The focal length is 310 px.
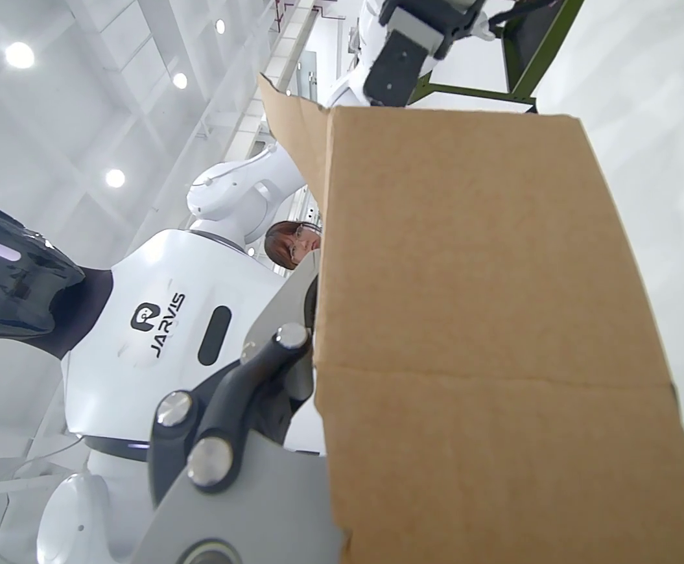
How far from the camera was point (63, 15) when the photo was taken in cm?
285.5

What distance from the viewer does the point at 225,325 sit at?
37.3 centimetres

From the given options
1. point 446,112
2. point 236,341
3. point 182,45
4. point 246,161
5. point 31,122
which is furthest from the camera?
point 182,45

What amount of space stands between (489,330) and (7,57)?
4.906 meters

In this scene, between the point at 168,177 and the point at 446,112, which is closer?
the point at 446,112

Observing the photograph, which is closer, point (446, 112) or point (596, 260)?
point (596, 260)

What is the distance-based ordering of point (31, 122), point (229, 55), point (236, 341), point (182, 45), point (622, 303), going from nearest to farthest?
1. point (622, 303)
2. point (236, 341)
3. point (31, 122)
4. point (182, 45)
5. point (229, 55)

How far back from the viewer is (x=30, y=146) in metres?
3.032

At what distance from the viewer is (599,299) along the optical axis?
0.209 feet

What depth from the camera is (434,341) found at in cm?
6.0

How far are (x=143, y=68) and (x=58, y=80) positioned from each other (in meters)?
1.123

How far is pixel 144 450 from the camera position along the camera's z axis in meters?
0.350

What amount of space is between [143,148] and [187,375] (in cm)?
512.3

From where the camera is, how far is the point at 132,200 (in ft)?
13.815

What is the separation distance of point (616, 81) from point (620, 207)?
5.88 inches

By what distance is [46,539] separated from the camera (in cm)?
31.3

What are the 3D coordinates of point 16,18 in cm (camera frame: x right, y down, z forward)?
(-342.9, -272.7, 248.0)

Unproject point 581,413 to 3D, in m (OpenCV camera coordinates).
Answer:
(0.042, 0.024, 0.055)

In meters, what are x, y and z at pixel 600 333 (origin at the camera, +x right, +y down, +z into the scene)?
(0.052, 0.011, 0.061)

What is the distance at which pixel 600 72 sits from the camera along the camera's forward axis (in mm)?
335

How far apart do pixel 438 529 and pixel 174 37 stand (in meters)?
5.904

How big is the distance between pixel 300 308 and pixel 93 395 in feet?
1.222

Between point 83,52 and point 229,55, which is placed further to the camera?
point 229,55
